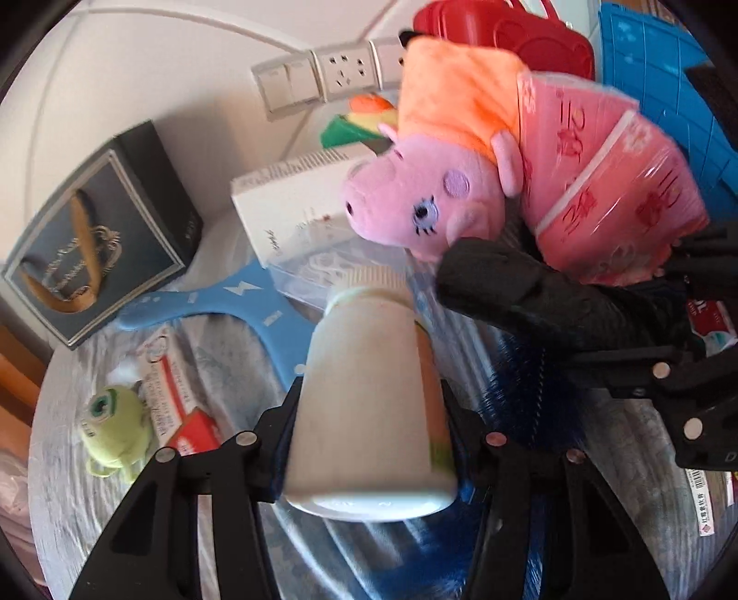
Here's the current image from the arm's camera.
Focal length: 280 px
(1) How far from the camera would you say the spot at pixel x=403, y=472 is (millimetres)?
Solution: About 66 mm
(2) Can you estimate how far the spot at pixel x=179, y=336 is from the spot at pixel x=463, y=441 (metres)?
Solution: About 0.214 m
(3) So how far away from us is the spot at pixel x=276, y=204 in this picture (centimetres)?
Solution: About 18.7 cm
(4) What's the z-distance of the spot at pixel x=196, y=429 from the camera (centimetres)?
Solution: About 13.6 cm
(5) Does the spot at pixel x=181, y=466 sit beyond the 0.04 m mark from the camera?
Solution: Yes
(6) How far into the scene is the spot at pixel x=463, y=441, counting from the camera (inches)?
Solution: About 3.1 in
